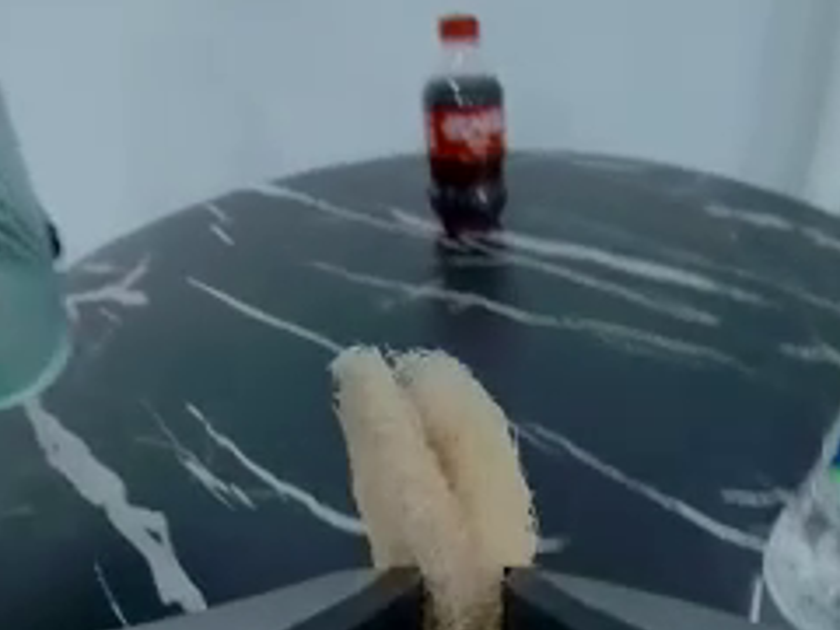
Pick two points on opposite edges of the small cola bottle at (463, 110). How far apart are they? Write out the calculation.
Actual size ≈ 16.1 cm
Endpoints: (457, 14), (472, 234)
Size in pixels = √((472 - 457)² + (234 - 14)²) = 221 px
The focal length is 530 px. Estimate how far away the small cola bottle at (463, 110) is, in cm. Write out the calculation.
Depth = focal length · actual size / size in pixels = 530 · 16.1 / 221 = 38.6 cm
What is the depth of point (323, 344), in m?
0.306
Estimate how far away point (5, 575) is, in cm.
17.2
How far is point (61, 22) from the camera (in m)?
0.577
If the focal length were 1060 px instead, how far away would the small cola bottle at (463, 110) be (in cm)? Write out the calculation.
Depth = focal length · actual size / size in pixels = 1060 · 16.1 / 221 = 77.2 cm
